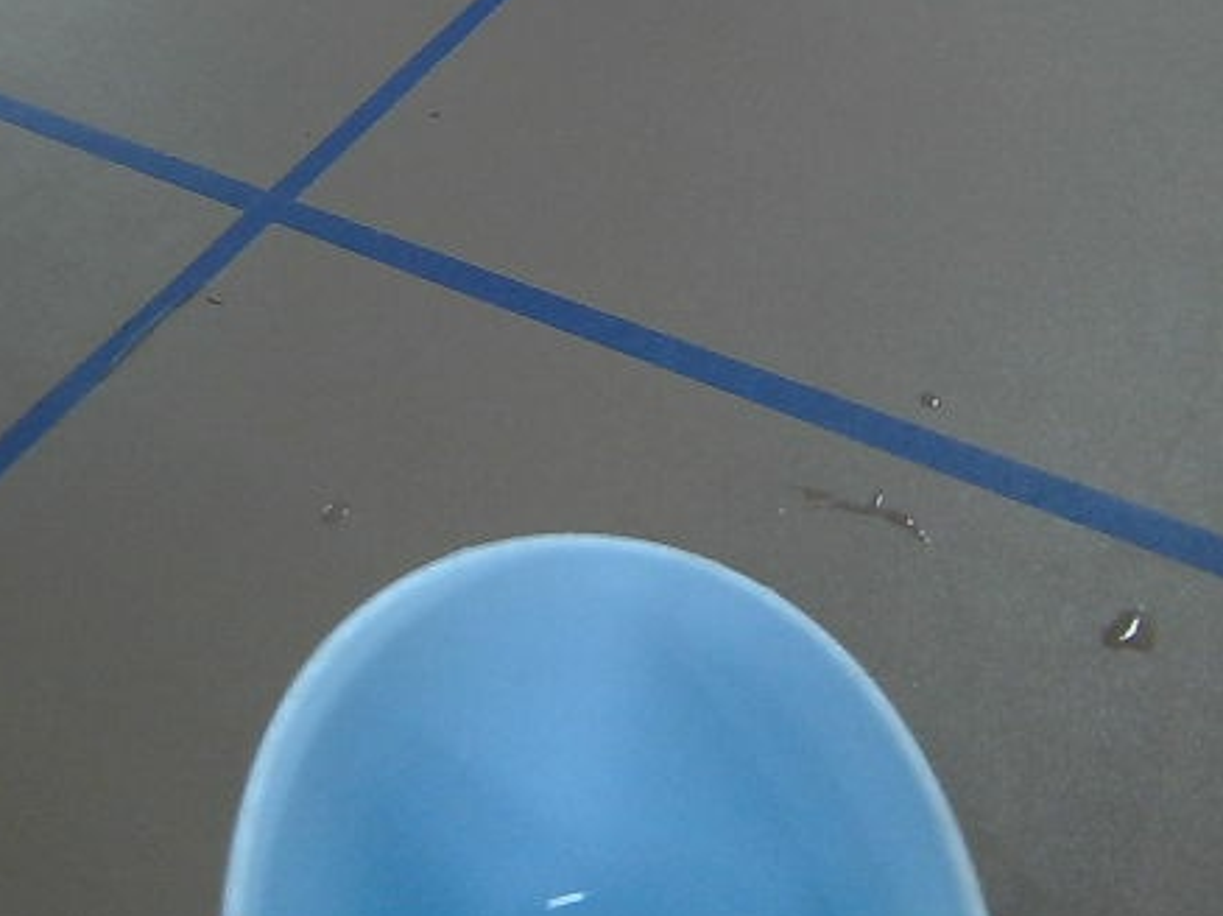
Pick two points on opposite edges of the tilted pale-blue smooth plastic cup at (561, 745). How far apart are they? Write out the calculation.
True span ~ 7.8 cm
Edge pixels: (261, 745), (917, 745)
Apparent span = 917 - 261 = 656 px
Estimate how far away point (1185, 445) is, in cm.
28.0
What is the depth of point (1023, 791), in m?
0.23
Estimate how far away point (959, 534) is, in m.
0.27
